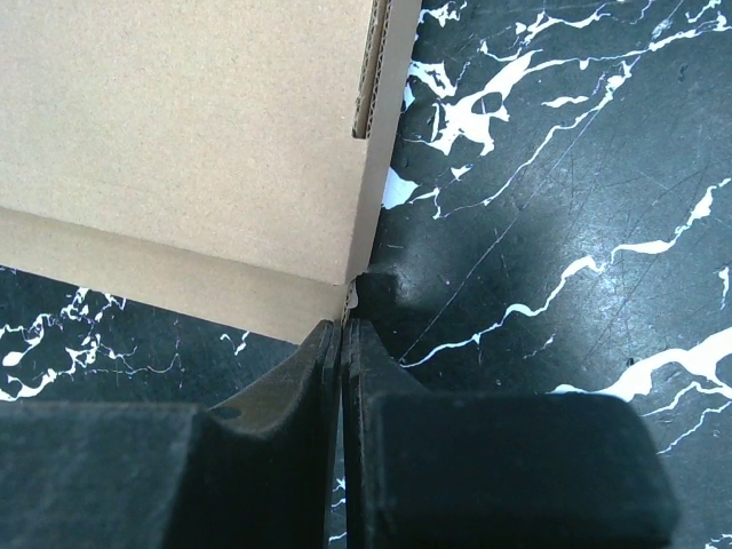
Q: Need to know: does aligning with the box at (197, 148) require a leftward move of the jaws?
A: yes
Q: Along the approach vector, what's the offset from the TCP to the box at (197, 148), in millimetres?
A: 27
